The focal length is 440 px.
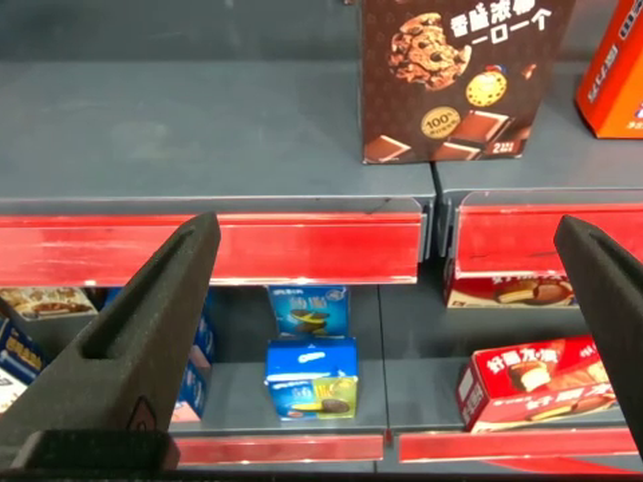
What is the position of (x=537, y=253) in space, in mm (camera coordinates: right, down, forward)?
(110, 7, 212)

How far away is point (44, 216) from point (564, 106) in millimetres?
290

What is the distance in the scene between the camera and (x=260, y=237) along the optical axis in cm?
22.0

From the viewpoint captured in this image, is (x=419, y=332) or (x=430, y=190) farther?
(x=419, y=332)

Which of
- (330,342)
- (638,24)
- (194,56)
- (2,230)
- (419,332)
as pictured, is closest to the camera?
(638,24)

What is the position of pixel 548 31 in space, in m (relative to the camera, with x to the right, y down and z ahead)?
(0.093, -0.086, 0.170)

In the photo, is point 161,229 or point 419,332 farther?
point 419,332

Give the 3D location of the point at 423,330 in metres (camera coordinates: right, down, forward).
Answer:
(0.135, 0.117, 0.561)

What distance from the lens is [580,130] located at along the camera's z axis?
22.9 cm

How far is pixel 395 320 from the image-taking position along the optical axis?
22.57 inches

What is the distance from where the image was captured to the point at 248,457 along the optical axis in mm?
516

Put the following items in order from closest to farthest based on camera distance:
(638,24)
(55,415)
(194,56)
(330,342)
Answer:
(55,415) < (638,24) < (194,56) < (330,342)

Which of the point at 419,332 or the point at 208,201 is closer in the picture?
the point at 208,201

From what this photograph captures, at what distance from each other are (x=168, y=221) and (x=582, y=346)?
42.2 cm

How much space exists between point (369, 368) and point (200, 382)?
0.199 meters

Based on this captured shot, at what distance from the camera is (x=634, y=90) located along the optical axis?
199 mm

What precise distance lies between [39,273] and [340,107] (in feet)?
0.613

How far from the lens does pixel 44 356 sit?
50.8 cm

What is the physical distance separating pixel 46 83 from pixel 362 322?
0.420 m

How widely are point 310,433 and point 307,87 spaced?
1.246 feet

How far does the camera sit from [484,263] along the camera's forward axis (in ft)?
0.709

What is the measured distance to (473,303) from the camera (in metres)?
0.571

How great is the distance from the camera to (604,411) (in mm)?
463
